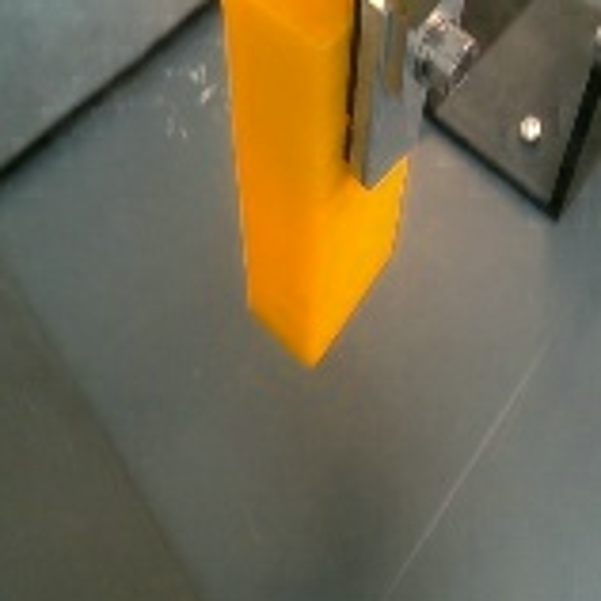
Which one is closer up, point 5,484 or point 112,367?

Point 5,484

Given 100 mm, is point 488,150 nearer the camera than that?

No

How much distance separates the camera from point 302,89?

128 mm

Please identify which of point 157,504 and point 176,138 is nearest the camera.

Point 157,504

How far back from the lens is point 55,507?

211 mm

